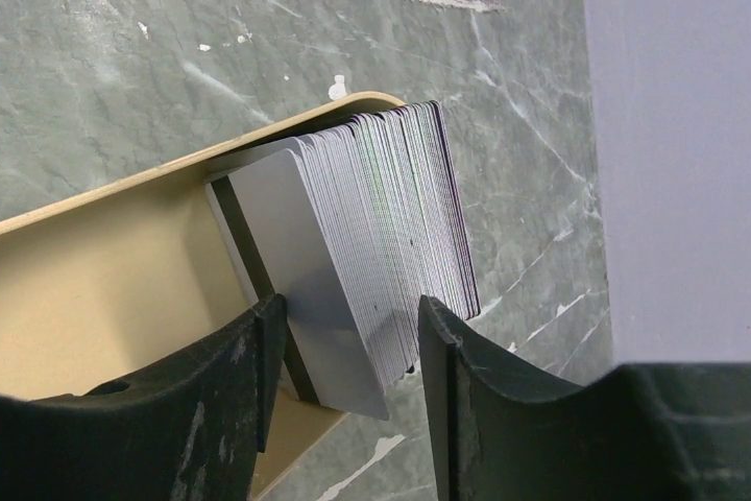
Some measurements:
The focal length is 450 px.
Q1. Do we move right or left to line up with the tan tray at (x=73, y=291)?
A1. left

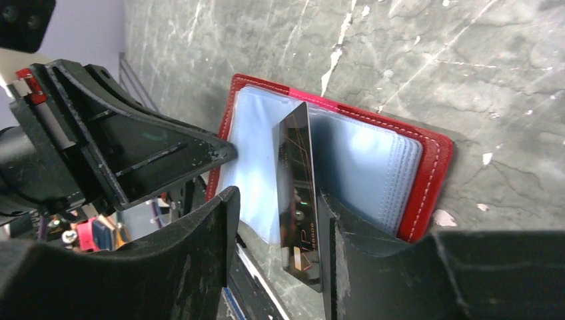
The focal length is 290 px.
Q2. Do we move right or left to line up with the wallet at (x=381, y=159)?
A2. right

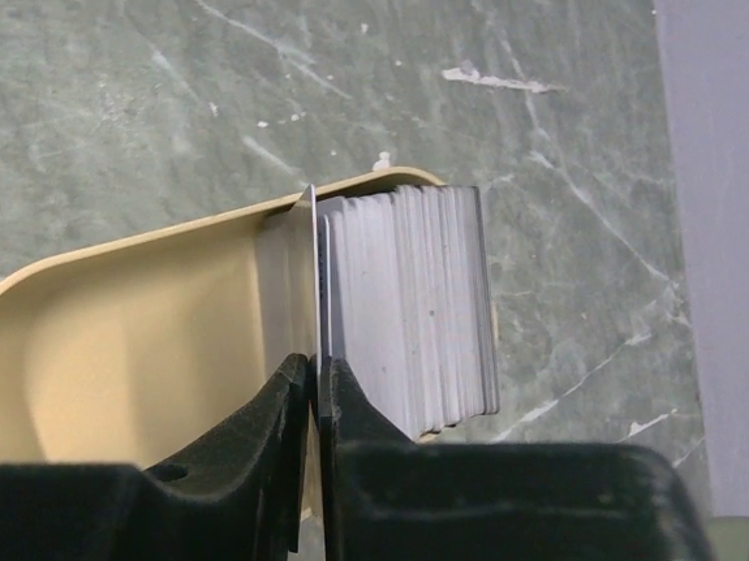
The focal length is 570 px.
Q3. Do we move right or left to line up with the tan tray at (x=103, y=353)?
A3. left

